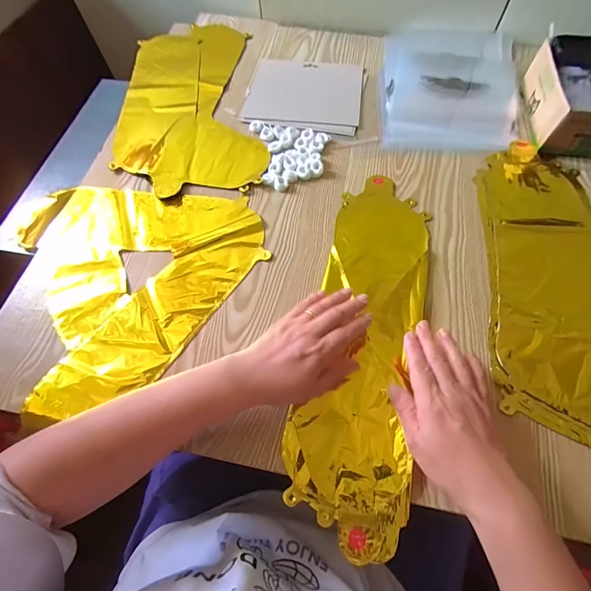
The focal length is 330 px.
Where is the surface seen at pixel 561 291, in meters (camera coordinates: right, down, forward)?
(0.325, -0.004, 0.401)

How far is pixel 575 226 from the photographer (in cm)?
44.2

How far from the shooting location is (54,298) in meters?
0.419

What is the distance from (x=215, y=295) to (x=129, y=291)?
0.111 m

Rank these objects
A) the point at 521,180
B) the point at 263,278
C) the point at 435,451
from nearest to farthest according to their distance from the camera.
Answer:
the point at 435,451 → the point at 263,278 → the point at 521,180

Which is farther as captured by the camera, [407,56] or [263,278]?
[407,56]

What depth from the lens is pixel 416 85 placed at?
586mm

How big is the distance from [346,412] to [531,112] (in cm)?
57.6

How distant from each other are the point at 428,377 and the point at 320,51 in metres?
0.659

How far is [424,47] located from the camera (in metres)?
0.627

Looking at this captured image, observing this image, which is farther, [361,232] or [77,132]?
[77,132]

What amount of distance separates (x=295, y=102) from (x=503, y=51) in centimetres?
41.2

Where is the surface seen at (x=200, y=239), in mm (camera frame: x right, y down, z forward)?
(-132, -77, 455)

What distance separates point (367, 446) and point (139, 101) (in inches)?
25.93

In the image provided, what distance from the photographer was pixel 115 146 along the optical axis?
1.741 feet

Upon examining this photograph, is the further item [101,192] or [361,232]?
[101,192]

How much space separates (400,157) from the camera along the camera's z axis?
20.40 inches

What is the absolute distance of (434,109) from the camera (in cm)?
56.3

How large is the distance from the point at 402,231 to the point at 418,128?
0.222 metres

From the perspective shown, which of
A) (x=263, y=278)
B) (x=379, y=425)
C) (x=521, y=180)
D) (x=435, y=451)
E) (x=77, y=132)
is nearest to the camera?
(x=435, y=451)

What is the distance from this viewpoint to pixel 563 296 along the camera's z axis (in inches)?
15.76

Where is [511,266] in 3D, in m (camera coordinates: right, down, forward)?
(0.277, -0.037, 0.420)

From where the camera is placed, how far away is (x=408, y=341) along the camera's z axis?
33.9 centimetres
